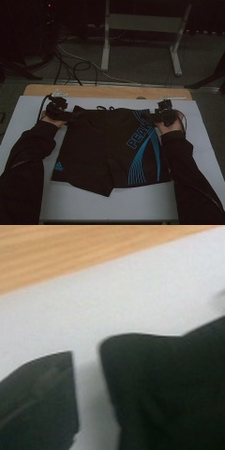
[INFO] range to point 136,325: 20cm.
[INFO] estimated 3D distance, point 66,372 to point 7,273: 18cm.
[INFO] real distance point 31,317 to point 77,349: 3cm.
